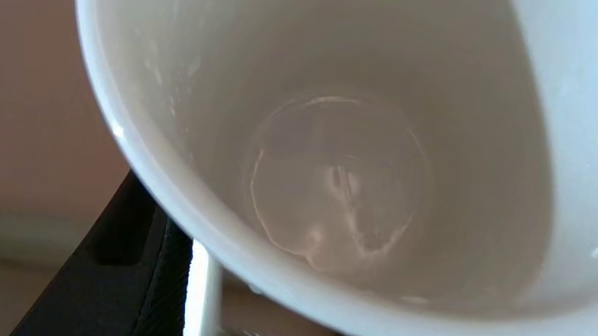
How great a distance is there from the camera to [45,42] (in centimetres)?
32.7

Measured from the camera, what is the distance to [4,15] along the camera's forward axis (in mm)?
310

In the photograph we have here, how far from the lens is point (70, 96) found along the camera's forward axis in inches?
14.14

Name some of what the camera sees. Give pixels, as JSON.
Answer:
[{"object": "cup", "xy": [350, 99]}]

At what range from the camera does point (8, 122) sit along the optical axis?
36.8 cm

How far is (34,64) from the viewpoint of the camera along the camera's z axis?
33.8cm
